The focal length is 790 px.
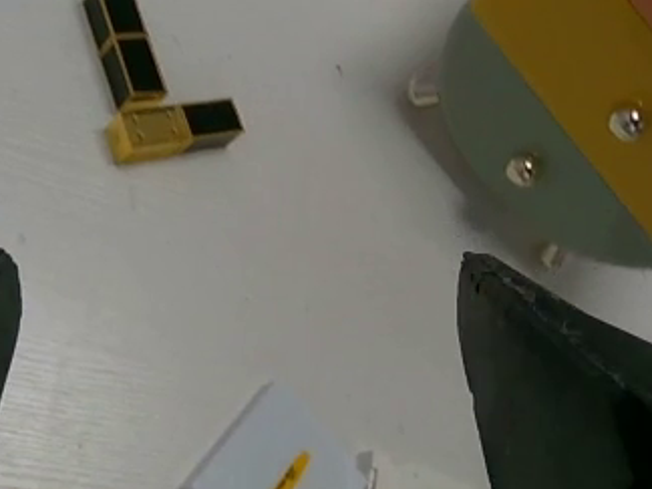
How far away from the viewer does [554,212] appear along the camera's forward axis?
54.8cm

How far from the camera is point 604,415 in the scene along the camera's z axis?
0.291 feet

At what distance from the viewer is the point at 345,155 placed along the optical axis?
1.712 ft

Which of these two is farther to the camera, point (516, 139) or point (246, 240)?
point (516, 139)

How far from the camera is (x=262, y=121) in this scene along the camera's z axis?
1.608 ft

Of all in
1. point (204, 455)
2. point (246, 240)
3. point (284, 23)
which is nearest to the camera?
point (204, 455)

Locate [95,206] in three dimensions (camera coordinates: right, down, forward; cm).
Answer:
(-12.0, -2.0, 40.4)

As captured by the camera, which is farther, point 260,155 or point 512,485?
point 260,155

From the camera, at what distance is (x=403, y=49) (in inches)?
23.48

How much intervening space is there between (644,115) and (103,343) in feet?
1.091

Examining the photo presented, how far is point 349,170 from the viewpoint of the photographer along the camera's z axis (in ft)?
1.706

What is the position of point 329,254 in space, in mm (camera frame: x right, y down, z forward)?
(1, 5, 486)

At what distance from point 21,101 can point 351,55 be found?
9.74 inches

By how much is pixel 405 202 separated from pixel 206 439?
0.220 meters

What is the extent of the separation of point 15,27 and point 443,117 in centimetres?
31.8

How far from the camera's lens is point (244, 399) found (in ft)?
1.379

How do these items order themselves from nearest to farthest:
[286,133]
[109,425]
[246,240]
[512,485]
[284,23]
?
1. [512,485]
2. [109,425]
3. [246,240]
4. [286,133]
5. [284,23]

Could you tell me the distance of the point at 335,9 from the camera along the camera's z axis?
0.566m

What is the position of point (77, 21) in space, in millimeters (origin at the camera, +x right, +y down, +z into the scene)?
(-142, -128, 434)

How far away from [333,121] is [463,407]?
0.657 feet

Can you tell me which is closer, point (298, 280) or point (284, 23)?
point (298, 280)

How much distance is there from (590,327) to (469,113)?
44.1cm

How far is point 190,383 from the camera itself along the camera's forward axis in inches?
15.90
